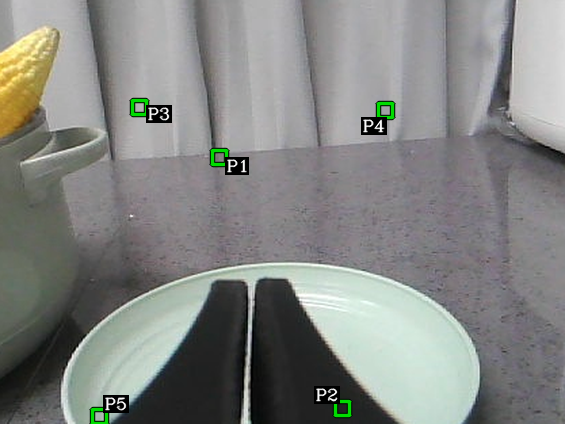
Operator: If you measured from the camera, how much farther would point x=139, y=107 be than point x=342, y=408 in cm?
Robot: 71.7
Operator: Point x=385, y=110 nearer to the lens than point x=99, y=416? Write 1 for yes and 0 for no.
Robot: 0
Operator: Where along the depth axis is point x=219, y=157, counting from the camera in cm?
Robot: 79.7
